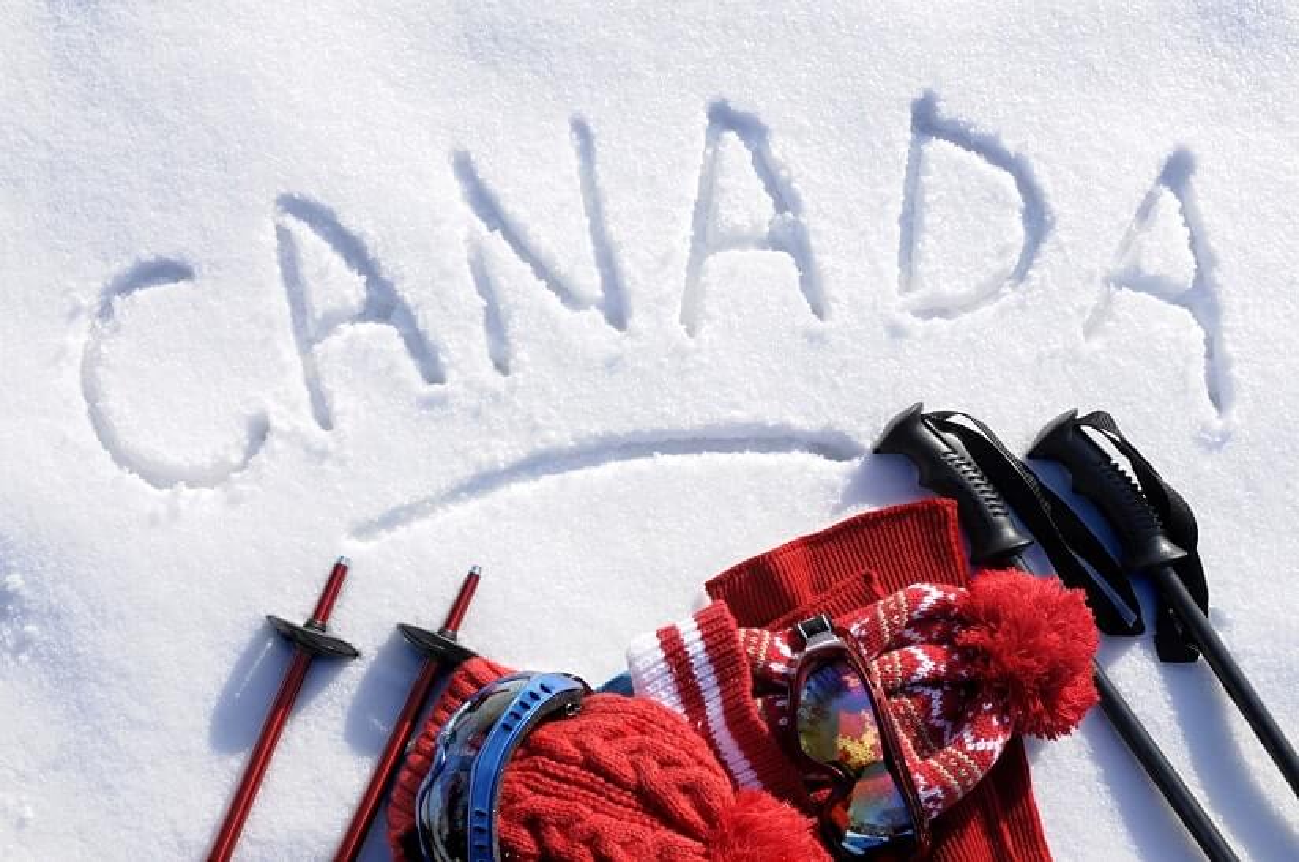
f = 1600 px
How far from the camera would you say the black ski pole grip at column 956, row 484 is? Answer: 1171 mm.
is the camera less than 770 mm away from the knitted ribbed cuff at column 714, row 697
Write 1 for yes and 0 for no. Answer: 0
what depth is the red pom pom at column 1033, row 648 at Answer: 1084 mm.
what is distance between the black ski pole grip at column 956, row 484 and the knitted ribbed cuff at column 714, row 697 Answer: 241 mm.
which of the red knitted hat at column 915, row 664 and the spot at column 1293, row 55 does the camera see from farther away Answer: The spot at column 1293, row 55.
